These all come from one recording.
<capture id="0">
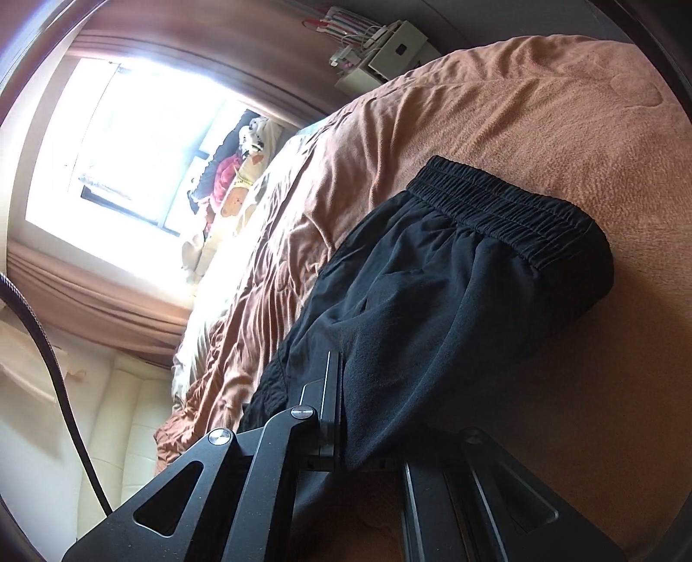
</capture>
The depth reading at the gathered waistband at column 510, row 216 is 13.5 cm.
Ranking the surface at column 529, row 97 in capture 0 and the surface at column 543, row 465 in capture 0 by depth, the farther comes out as the surface at column 529, row 97 in capture 0.
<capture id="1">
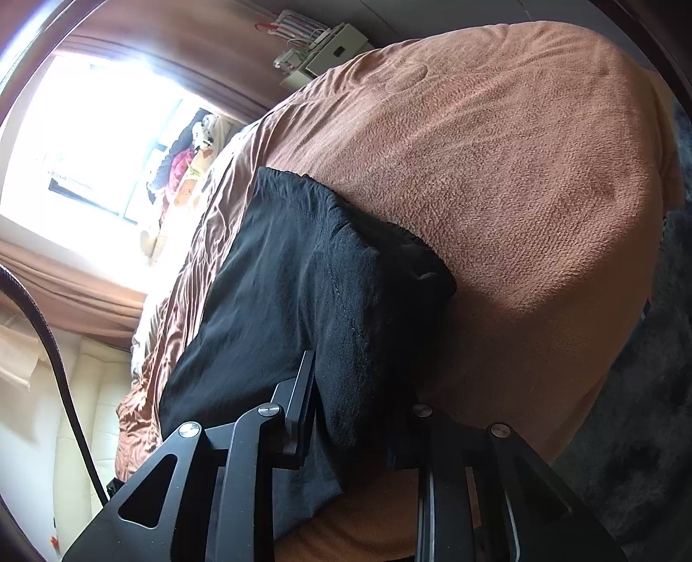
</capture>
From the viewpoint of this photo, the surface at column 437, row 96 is 19.1 cm away.
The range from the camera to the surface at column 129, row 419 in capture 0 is 111.7 cm.
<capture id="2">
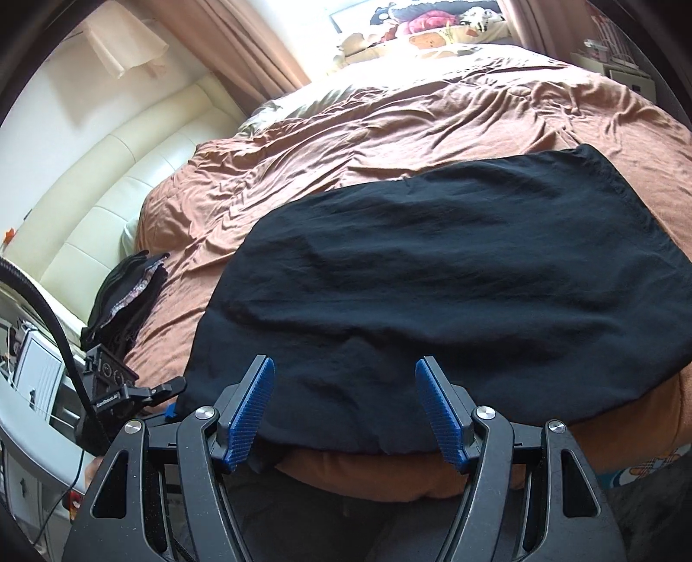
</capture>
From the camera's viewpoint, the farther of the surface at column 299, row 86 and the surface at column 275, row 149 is the surface at column 299, row 86.
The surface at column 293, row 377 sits 21.3 cm from the camera.
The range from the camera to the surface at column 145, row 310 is 53.1 cm.
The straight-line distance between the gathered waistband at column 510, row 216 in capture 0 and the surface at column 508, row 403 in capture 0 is 10.3 cm.
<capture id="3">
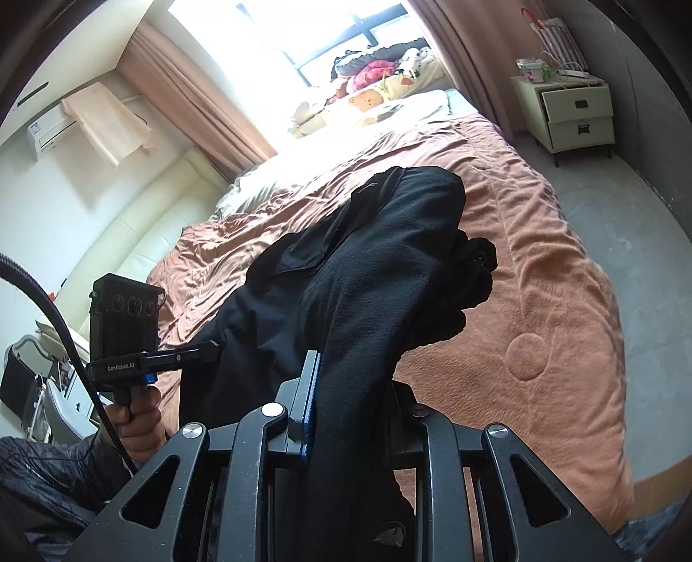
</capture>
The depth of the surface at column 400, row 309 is 9.7 cm.
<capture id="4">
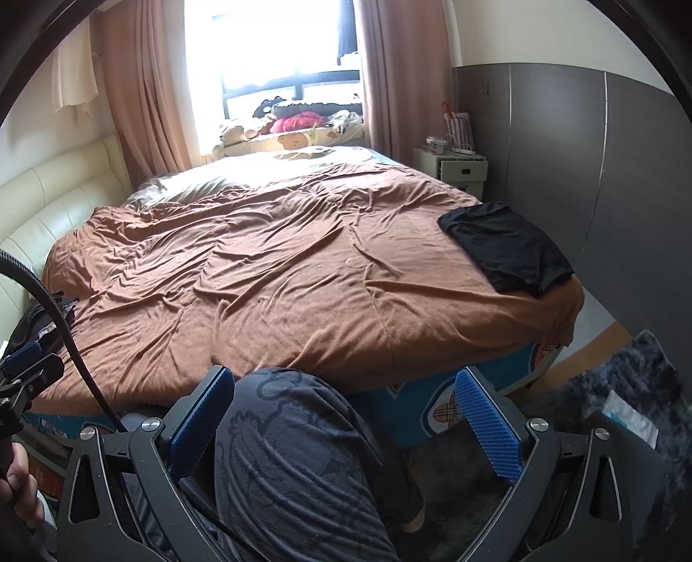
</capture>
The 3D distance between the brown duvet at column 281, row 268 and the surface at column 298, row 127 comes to 157.5 cm.
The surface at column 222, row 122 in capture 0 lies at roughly 170.4 cm from the camera.
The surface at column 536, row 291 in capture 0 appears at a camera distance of 10.3 cm.
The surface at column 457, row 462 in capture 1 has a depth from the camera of 5.5 cm.
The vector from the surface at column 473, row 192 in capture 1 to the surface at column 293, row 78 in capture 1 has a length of 150.9 cm.
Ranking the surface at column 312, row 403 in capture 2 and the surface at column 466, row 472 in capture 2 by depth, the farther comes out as the surface at column 312, row 403 in capture 2.
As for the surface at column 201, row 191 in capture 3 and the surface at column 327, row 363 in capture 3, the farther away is the surface at column 201, row 191 in capture 3.
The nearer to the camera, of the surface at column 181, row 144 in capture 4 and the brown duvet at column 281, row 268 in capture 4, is the brown duvet at column 281, row 268 in capture 4.
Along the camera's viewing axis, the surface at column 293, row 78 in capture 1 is 112.5 cm out.
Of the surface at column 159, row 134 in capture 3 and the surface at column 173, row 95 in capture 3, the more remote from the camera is the surface at column 159, row 134 in capture 3.
